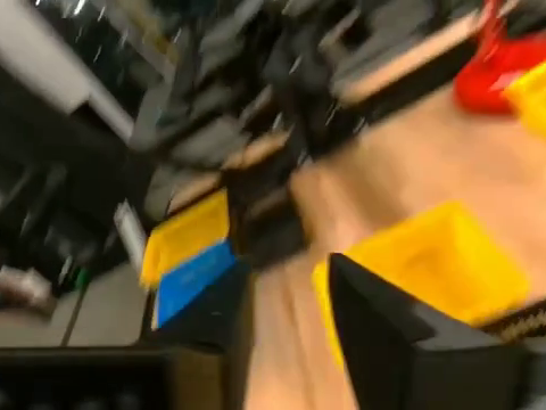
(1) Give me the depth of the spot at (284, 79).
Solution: Estimated at 410 mm.
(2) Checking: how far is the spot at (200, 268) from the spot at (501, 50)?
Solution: Straight line: 521 mm.
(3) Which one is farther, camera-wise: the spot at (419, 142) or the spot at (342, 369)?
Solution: That would be the spot at (419, 142).
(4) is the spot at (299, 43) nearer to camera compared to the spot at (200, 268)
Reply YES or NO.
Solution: YES.
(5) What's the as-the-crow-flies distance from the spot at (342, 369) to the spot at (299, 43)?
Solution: They're about 341 mm apart.
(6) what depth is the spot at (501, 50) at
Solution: Somewhere near 529 mm.
